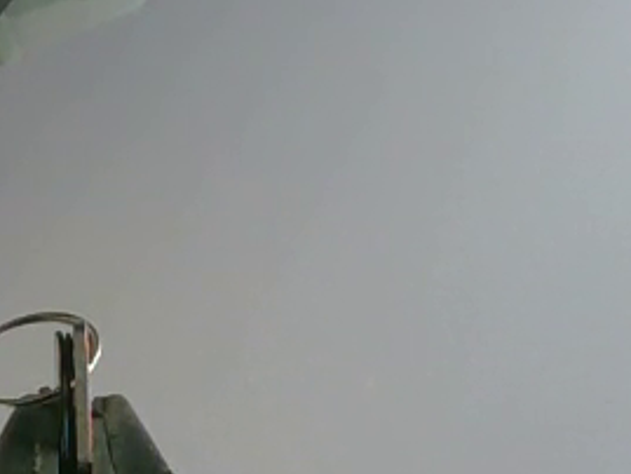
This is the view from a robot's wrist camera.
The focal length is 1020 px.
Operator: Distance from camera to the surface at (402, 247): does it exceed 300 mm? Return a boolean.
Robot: true
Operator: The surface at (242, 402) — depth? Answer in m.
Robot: The depth is 0.736 m.
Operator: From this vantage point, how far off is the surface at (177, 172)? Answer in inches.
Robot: It's roughly 31.8 in from the lens.
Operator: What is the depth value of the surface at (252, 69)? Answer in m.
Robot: The camera is 0.841 m from the surface at (252, 69).
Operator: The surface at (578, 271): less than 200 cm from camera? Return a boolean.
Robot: true
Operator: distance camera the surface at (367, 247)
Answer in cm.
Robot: The depth is 78.1 cm.
